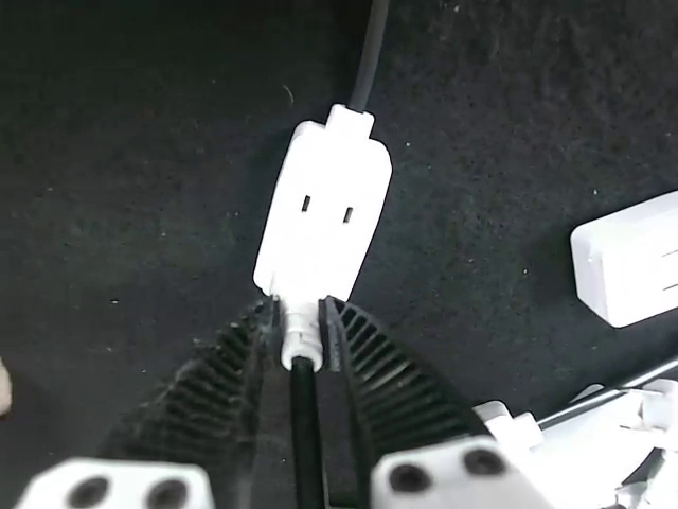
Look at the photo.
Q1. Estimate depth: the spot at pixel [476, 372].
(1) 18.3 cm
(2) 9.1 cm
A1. (1)

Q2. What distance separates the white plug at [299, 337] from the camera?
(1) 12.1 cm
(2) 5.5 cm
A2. (1)

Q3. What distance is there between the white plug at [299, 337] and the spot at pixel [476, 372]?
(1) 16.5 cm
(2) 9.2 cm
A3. (2)

